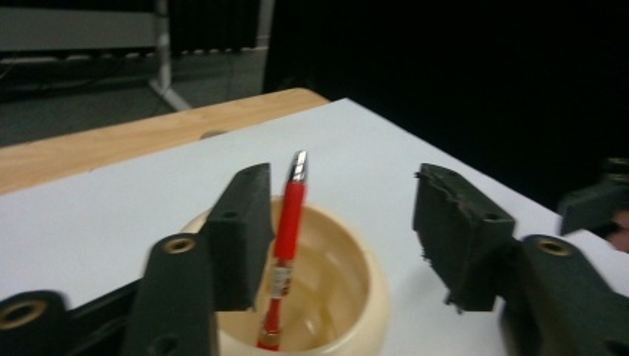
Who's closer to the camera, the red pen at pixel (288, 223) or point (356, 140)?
The red pen at pixel (288, 223).
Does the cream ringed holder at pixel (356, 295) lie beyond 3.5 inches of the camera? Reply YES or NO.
YES.
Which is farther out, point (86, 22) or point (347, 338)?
Point (86, 22).
